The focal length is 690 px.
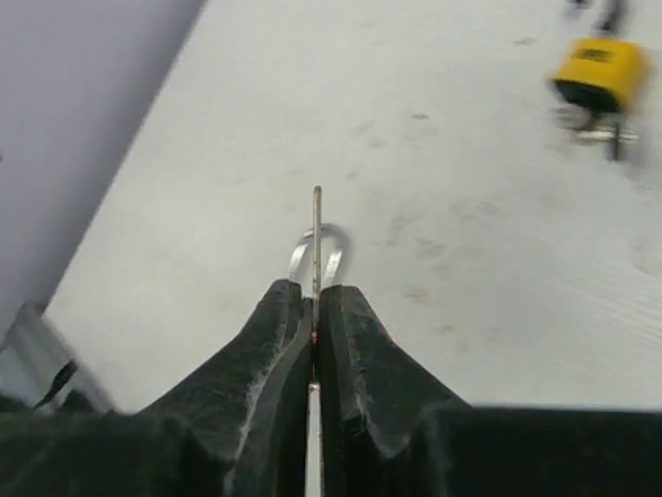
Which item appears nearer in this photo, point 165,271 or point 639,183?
point 639,183

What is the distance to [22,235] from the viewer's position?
795 millimetres

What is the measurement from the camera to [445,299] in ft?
1.48

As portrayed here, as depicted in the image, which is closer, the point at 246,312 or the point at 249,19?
the point at 246,312

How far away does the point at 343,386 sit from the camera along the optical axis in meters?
0.09

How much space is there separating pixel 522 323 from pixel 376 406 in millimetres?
350

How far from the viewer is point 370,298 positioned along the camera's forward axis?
0.49 m

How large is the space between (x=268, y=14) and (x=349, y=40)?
5.54 inches

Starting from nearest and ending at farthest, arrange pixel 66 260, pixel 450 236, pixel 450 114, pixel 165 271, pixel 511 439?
1. pixel 511 439
2. pixel 450 236
3. pixel 450 114
4. pixel 165 271
5. pixel 66 260

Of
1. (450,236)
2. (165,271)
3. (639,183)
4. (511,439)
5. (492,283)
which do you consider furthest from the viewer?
(165,271)

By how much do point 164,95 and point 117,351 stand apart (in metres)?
0.30

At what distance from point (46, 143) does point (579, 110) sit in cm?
59.7

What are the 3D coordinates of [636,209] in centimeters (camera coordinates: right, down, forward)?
(17.4, -2.2, 38.8)

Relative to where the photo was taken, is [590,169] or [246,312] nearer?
[590,169]

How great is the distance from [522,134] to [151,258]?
40.0 cm

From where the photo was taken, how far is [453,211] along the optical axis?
47.0cm

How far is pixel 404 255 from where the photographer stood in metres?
0.48

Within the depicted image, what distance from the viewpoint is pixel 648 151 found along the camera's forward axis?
39.4 cm

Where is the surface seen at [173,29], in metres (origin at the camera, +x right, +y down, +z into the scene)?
(-0.192, -0.269, 0.821)

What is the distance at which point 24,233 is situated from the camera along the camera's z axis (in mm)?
796

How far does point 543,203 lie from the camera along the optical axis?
1.403ft

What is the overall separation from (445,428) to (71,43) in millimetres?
808

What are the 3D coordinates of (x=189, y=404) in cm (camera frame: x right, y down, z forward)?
(-1.7, 1.8, 8.2)
